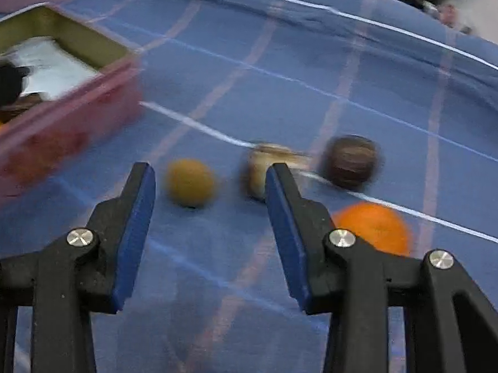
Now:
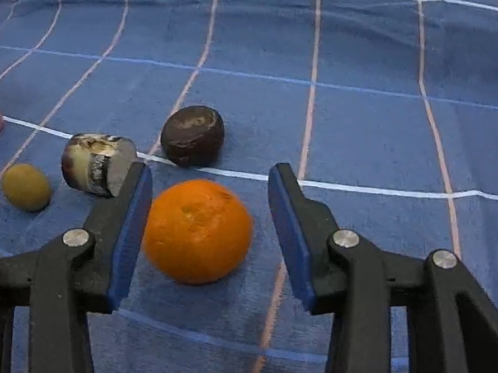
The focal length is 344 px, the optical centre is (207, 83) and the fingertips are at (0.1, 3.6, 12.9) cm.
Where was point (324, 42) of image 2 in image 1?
[445, 100]
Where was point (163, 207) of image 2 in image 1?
[354, 223]
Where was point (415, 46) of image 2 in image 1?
out of view
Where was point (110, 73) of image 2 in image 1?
[257, 83]
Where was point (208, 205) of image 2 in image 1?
[387, 225]
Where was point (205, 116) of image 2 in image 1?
[367, 147]
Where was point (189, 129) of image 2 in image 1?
[352, 156]
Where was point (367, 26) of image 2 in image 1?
[480, 94]
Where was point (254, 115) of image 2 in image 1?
[391, 153]
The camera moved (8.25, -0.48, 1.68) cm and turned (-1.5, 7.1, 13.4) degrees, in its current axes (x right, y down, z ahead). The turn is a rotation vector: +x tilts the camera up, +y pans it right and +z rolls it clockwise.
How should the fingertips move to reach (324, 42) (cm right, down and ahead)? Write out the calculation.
Match in image 1: (445, 100)
Lens distortion: too large to triangulate
Depth ≈ 26.2 cm
Right of the camera ≈ 9.3 cm
Down from the camera ≈ -3.3 cm
From the fingertips = (right, down, depth) − fingertips = (9.3, -3.3, 26.2) − (0.1, 3.6, 12.9) = (9.2, -6.9, 13.3) cm
Between the fingers? no
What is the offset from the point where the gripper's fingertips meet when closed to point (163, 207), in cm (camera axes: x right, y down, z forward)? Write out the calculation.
Match in image 1: (354, 223)
Lens distortion: too large to triangulate
Depth ≈ 13.5 cm
Right of the camera ≈ -1.8 cm
Down from the camera ≈ 5.1 cm
From the fingertips = (right, down, depth) − fingertips = (-1.8, 5.1, 13.5) − (0.1, 3.6, 12.9) = (-1.9, 1.5, 0.6) cm
Between the fingers? maybe
